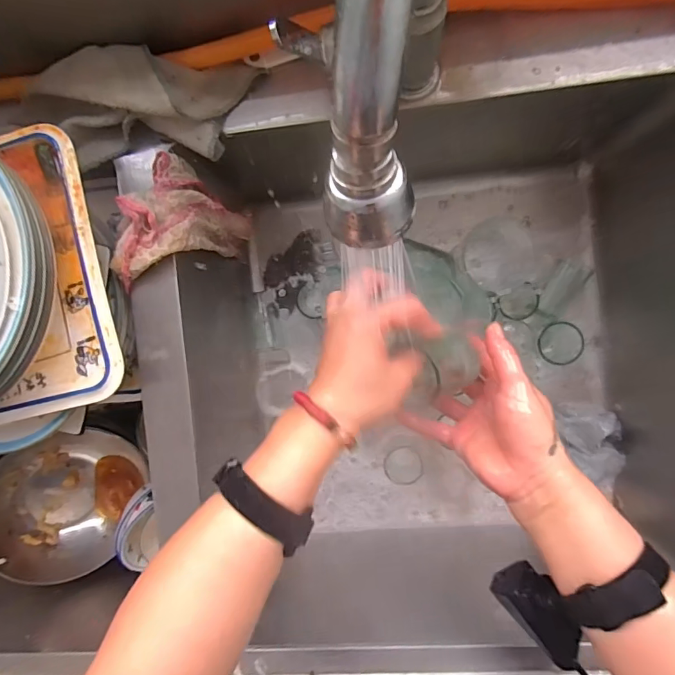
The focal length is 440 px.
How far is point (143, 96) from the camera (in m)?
0.388
